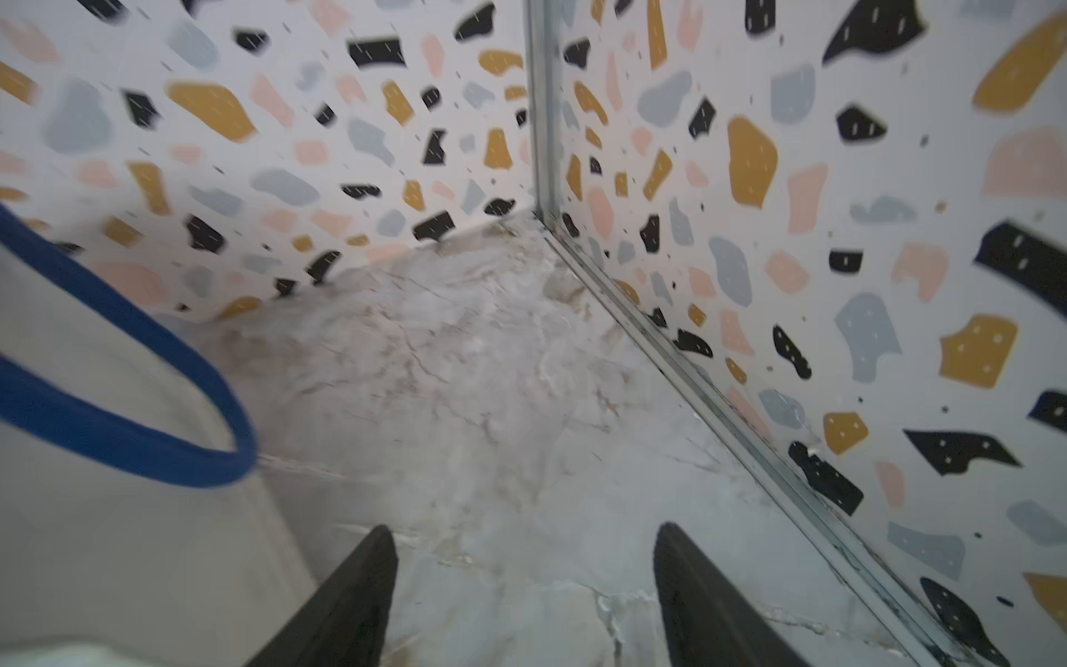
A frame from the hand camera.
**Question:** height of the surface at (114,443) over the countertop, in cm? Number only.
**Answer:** 17.0

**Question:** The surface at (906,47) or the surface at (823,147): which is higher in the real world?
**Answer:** surface at (906,47)

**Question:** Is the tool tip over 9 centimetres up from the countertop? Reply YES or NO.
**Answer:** YES.

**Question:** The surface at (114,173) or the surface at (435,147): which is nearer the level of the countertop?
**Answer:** surface at (435,147)

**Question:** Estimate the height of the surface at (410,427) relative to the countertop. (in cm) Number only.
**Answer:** 0.0

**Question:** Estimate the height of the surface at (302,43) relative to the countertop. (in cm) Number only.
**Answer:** 21.4

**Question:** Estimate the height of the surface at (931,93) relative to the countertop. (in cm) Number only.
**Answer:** 21.3

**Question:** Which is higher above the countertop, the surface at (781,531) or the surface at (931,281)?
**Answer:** surface at (931,281)

